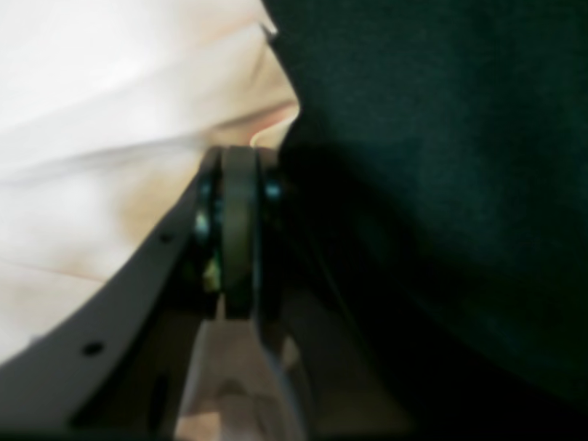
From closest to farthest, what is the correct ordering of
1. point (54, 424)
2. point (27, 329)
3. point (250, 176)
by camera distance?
point (54, 424) → point (250, 176) → point (27, 329)

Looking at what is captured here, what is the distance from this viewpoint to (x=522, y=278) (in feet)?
0.40

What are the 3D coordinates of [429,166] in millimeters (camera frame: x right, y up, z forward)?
(36, 15, 113)

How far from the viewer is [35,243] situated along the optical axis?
0.13 metres

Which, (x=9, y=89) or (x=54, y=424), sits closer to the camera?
(x=54, y=424)

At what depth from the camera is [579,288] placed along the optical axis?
120 mm

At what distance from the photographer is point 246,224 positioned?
9.1cm

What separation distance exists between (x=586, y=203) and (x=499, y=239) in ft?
0.07

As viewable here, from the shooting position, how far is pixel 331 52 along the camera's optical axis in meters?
0.11

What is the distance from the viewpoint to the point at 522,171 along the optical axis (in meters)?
0.11

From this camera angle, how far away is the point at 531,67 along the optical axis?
10.5 centimetres

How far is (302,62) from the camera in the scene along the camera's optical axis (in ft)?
0.36

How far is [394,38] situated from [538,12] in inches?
1.32

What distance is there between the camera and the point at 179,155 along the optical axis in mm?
118

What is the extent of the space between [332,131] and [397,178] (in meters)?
0.02

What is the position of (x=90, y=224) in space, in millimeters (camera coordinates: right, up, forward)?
(-68, -1, 127)

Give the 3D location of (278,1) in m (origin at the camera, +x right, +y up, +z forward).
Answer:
(-0.005, 0.058, 0.104)

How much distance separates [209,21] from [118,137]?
0.04 m

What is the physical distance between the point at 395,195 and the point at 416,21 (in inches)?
1.78

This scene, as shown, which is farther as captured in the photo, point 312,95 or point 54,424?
point 312,95

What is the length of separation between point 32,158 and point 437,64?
0.12m

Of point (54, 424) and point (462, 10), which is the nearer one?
point (54, 424)

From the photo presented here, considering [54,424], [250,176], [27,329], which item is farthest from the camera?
[27,329]
